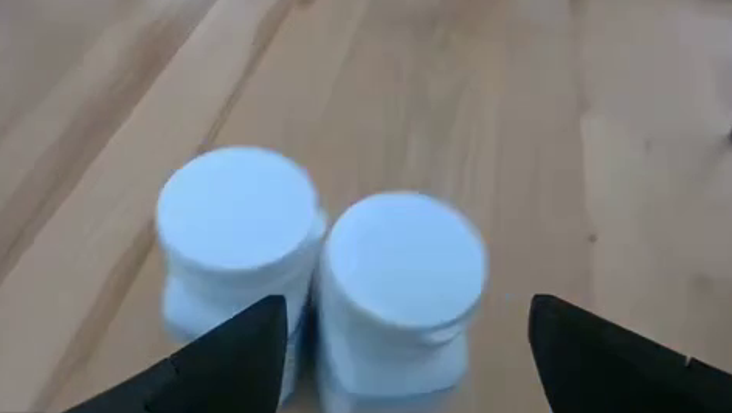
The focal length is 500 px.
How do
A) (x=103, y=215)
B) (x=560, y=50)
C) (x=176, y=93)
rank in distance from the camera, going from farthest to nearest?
(x=560, y=50) → (x=176, y=93) → (x=103, y=215)

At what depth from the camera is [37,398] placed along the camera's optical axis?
0.537 feet

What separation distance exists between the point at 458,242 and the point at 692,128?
0.803 feet

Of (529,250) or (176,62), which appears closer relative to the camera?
(529,250)

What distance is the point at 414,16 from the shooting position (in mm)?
336

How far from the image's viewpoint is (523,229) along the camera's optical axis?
0.763 ft

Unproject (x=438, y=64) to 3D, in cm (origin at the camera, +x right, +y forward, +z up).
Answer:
(4.3, 30.5, 8.5)

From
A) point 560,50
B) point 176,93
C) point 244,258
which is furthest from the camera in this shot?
point 560,50

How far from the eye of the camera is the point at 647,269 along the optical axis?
0.225 meters

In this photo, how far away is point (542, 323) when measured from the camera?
0.099m

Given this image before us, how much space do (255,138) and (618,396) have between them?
20.8 centimetres

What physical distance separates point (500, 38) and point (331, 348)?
0.267 meters

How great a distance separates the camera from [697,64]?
0.337 metres

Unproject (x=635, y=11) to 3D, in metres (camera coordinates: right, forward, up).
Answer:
(0.195, 0.371, 0.141)

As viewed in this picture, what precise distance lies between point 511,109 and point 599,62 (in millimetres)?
86

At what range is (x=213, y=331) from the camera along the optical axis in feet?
0.273

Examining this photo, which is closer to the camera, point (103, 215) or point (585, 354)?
point (585, 354)

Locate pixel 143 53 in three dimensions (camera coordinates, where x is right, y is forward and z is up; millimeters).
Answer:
(-125, 282, 85)

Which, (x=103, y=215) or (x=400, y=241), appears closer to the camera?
(x=400, y=241)

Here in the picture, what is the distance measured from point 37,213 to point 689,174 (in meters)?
0.317

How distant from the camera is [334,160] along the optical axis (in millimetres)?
247

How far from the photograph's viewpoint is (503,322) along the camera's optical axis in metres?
0.201

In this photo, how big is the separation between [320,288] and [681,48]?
0.338 metres
